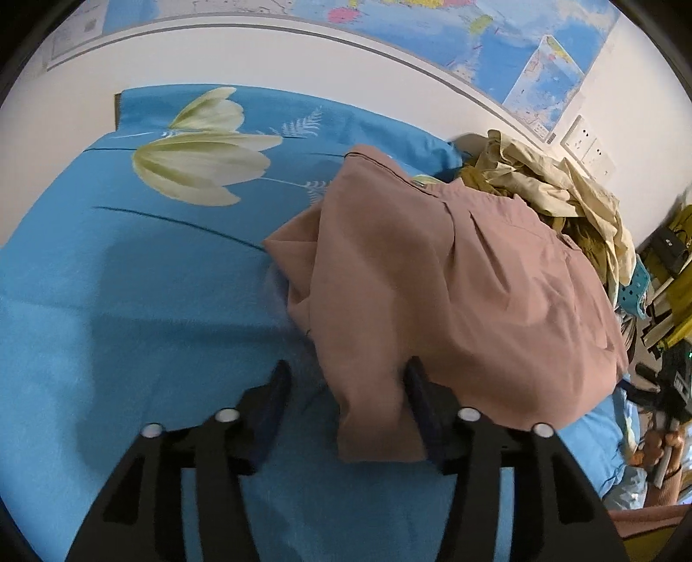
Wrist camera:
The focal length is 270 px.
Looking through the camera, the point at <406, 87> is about 0.27m away.
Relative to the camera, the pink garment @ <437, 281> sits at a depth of 0.12m.
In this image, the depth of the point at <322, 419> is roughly 0.12m.
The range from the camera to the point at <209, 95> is 0.23m.
